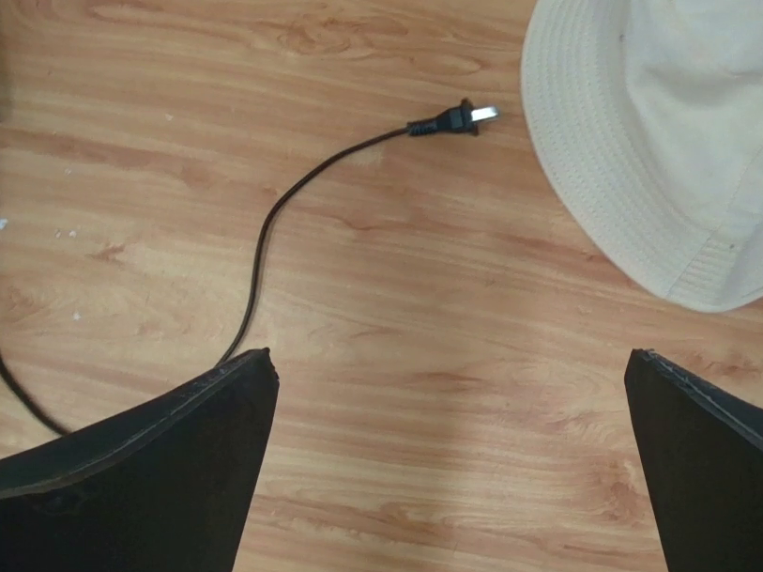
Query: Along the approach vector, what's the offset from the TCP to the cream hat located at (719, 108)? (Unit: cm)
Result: 18.8
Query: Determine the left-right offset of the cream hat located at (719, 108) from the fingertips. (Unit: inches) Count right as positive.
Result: +5.4
